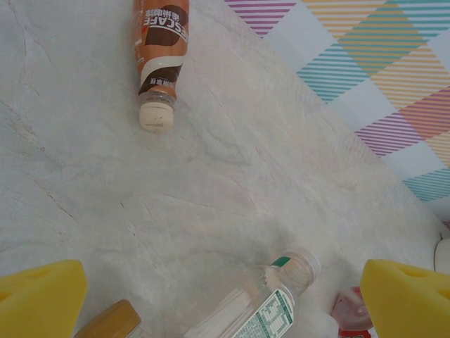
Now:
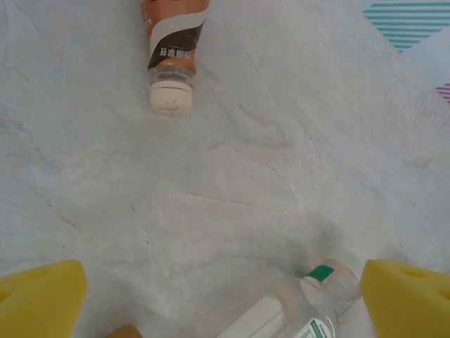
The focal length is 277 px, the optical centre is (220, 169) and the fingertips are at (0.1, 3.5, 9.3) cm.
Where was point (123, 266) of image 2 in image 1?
[112, 254]
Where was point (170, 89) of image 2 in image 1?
[158, 108]
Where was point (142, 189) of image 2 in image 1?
[130, 189]
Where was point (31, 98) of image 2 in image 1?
[40, 108]
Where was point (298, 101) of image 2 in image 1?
[253, 131]
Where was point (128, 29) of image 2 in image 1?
[121, 65]
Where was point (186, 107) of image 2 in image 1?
[169, 124]
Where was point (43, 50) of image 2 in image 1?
[53, 74]
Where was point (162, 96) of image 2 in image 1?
[151, 113]
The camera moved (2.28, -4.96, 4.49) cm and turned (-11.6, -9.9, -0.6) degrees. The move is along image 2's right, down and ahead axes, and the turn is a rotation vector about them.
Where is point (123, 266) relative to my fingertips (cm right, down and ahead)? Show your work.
Match in image 1: (112, 254)
Lens distortion: small
With the camera's turn undone = (112, 254) rotated by (11.6, 9.9, 0.6) degrees = (167, 192)
Parallax in y = 192 − 266 = -74 px
Pixels from centre = 192 − 169 = 23 px
Depth = (focal length × move down − pixels from centre × move ahead) / parallax = (277 × (-4.96) − 23 × 4.49) / (-74) = (-1373.92 − 103.27) / (-74) = -1477.19 / (-74) = 20.0 cm
Right of the camera = (x − centre x) × depth / focal length = (123 − 220) × 20.0 / 277 = -7.0 cm
Down from the camera = (y − centre y) × depth / focal length = (266 − 169) × 20.0 / 277 = 7.0 cm
From the fingertips = (right, down, depth) − fingertips = (-7.0, 7.0, 20.0) − (0.1, 3.5, 9.3) = (-7.1, 3.5, 10.7) cm
Between the fingers? no
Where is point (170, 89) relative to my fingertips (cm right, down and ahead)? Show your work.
Match in image 1: (158, 108)
Lens distortion: small
With the camera's turn undone = (158, 108) rotated by (11.6, 9.9, 0.6) degrees = (205, 47)
Parallax in y = 47 − 89 = -42 px
Pixels from centre = 47 − 169 = -122 px
Depth = (focal length × move down − pixels from centre × move ahead) / parallax = (277 × (-4.96) − (-122) × 4.49) / (-42) = (-1373.92 − (-547.78)) / (-42) = -826.14 / (-42) = 19.7 cm
Right of the camera = (x − centre x) × depth / focal length = (170 − 220) × 19.7 / 277 = -3.6 cm
Down from the camera = (y − centre y) × depth / focal length = (89 − 169) × 19.7 / 277 = -5.7 cm
From the fingertips = (right, down, depth) − fingertips = (-3.6, -5.7, 19.7) − (0.1, 3.5, 9.3) = (-3.7, -9.2, 10.4) cm
Between the fingers? no
